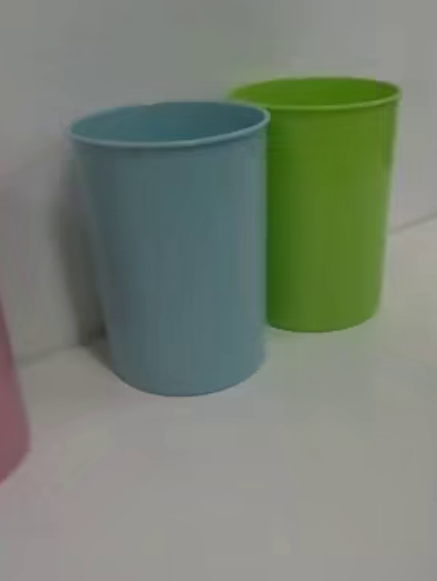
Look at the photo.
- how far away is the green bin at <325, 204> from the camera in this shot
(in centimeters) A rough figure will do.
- 59 cm.
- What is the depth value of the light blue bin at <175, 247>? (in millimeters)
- 504 mm.
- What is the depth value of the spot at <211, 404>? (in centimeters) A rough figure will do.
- 55 cm.
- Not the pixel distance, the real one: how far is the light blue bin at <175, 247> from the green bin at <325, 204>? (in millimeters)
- 161 mm.
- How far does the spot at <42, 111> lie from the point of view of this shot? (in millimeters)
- 567 mm.
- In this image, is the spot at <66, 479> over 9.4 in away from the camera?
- Yes.
